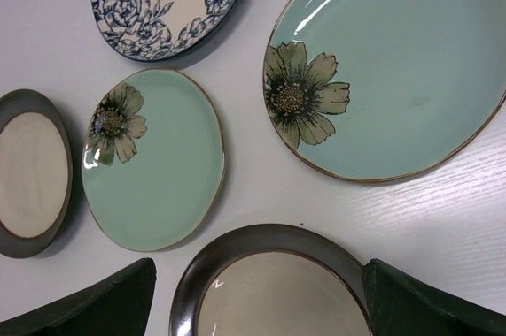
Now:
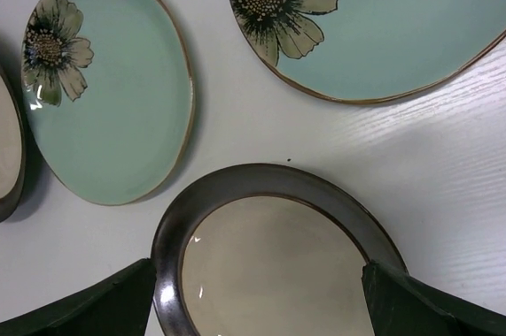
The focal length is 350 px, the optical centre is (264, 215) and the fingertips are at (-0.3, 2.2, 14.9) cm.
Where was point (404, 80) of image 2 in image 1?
[397, 166]
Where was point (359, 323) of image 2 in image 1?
out of view
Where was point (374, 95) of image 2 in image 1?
[374, 176]
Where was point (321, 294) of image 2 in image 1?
out of view
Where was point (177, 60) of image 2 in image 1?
[214, 139]
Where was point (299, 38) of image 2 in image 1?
[316, 130]
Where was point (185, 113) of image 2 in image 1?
[216, 180]
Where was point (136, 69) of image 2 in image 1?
[180, 143]
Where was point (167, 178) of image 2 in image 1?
[194, 231]
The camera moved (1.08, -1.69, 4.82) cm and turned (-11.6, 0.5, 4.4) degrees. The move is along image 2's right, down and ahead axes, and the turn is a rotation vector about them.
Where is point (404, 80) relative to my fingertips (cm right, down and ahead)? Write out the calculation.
Match in image 1: (397, 166)
Lens distortion: small
Without the rotation = (397, 166) rotated by (11.6, -0.5, -4.4) degrees = (393, 80)
Shift in x = 393 − 404 = -11 px
Pixels from centre = 393 − 264 = 129 px
Depth = (focal length × move right − pixels from centre × move ahead) / shift = (350 × 1.08 − 129 × 4.82) / (-11) = (378 − 621.78) / (-11) = -243.78 / (-11) = 22.2 cm
Right of the camera ≈ 9.0 cm
Down from the camera ≈ -8.7 cm
From the fingertips = (right, down, depth) − fingertips = (9.0, -8.7, 22.2) − (-0.3, 2.2, 14.9) = (9.3, -10.9, 7.3) cm
Between the fingers? no
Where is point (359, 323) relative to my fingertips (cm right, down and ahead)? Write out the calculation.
Match in image 1: out of view, so can't triangulate
Depth by eye ≈ 26.8 cm
Right of the camera = (x − centre x) × depth / focal length = (359 − 264) × 26.8 / 350 = 7.3 cm
Down from the camera = (y − centre y) × depth / focal length = (323 − 215) × 26.8 / 350 = 8.3 cm
From the fingertips = (right, down, depth) − fingertips = (7.3, 8.3, 26.8) − (-0.3, 2.2, 14.9) = (7.6, 6.1, 11.9) cm
Between the fingers? no
